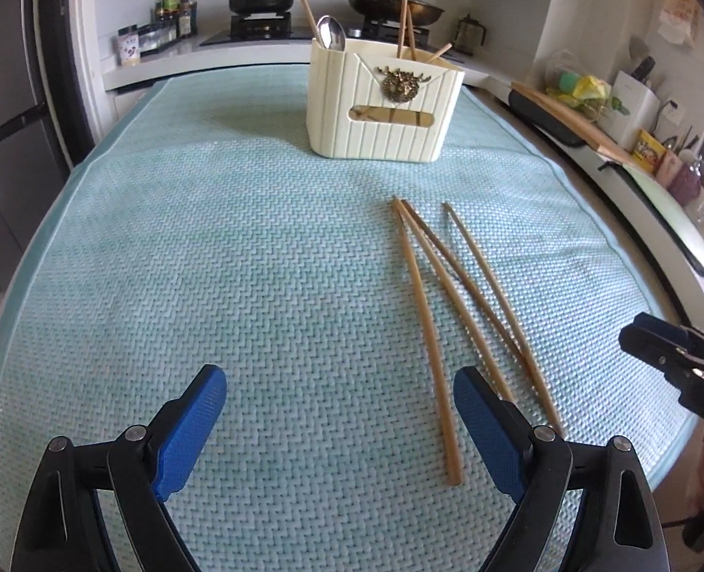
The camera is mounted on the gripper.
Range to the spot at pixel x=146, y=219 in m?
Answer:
0.223
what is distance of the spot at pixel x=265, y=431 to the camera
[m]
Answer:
0.144
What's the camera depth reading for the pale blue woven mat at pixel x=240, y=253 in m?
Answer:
0.215
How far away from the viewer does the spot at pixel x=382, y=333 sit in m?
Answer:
0.192
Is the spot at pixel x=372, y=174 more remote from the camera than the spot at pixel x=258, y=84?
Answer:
nope
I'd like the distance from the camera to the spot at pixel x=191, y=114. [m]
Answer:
0.363
